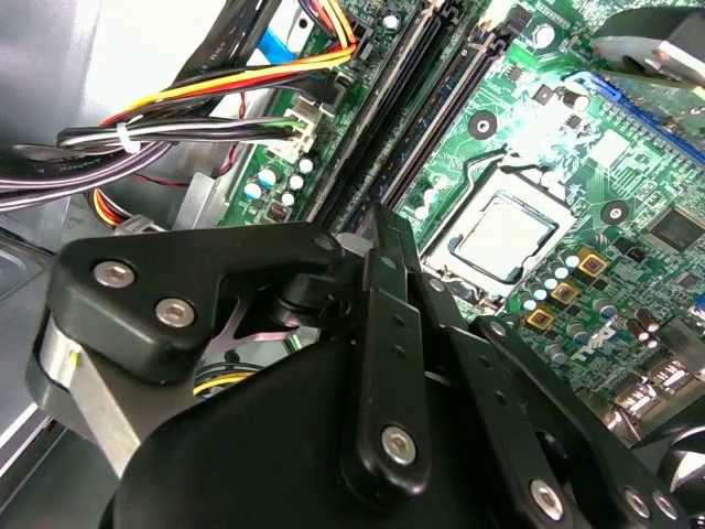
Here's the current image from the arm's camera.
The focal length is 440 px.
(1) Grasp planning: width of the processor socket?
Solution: I'd put it at 4.8 cm.
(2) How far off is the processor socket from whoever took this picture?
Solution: Somewhere near 20.0 cm.
